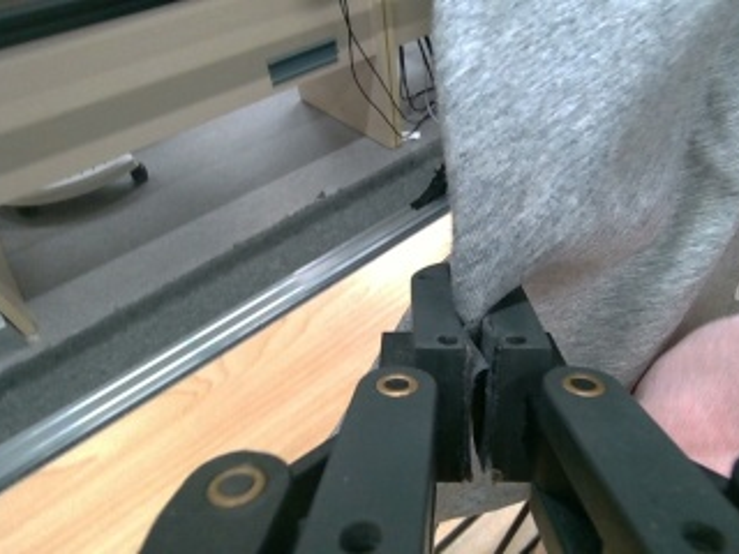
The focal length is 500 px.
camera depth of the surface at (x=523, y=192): 87 mm
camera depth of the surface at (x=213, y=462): 63 mm
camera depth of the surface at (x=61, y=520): 312 mm
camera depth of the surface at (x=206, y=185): 1649 mm
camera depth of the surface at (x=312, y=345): 383 mm
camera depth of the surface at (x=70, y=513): 315 mm
